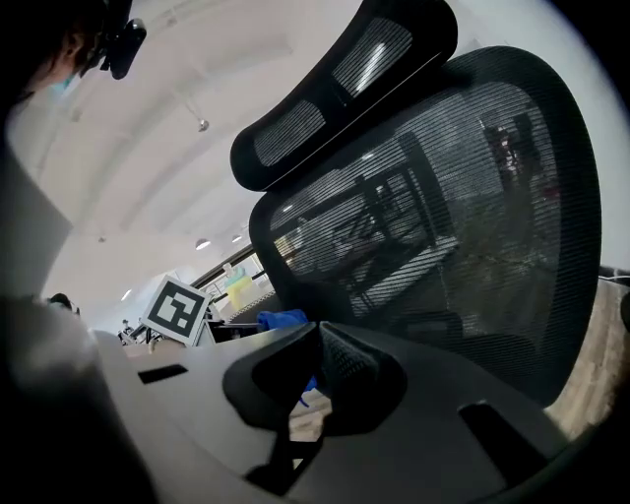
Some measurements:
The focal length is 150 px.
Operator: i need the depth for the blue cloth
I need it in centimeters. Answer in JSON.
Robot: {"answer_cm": 21.6}
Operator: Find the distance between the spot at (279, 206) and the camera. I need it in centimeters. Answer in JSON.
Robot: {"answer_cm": 25.0}
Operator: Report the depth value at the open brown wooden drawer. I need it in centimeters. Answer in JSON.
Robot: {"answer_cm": null}
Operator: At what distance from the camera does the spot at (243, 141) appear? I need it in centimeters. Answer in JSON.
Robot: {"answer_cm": 21.1}
